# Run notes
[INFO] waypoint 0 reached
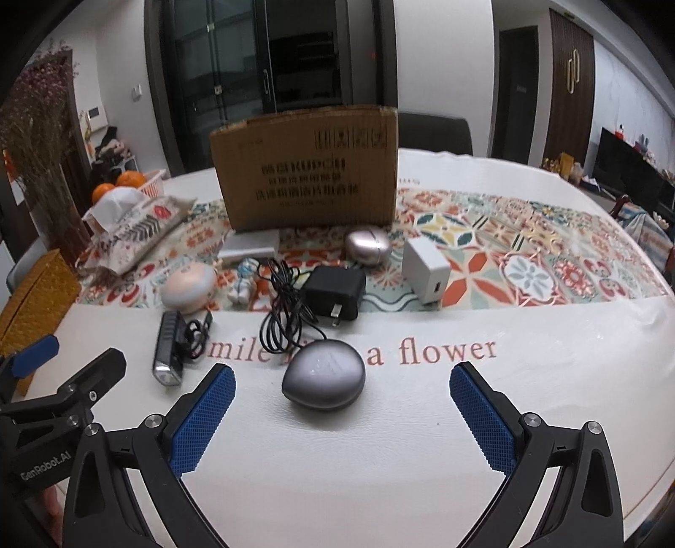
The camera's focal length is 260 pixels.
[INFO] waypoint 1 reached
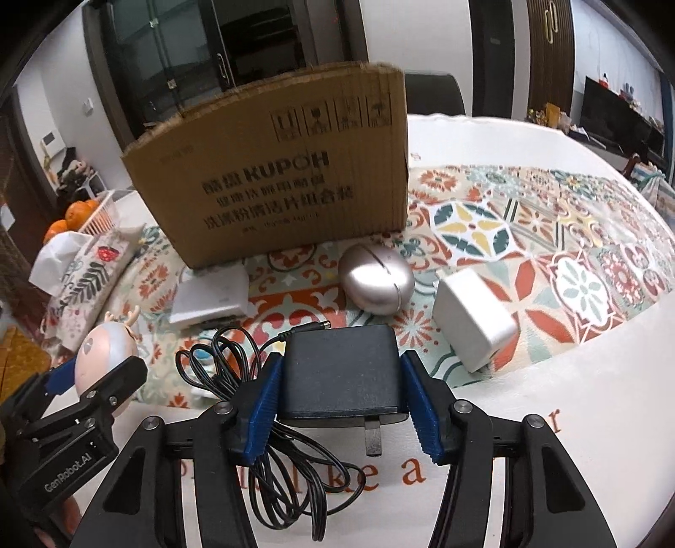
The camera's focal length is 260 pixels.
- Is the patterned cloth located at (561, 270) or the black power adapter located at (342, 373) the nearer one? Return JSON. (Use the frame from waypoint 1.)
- {"result": "black power adapter"}
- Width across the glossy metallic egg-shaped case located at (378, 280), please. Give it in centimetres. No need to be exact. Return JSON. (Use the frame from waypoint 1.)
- {"result_cm": 6}
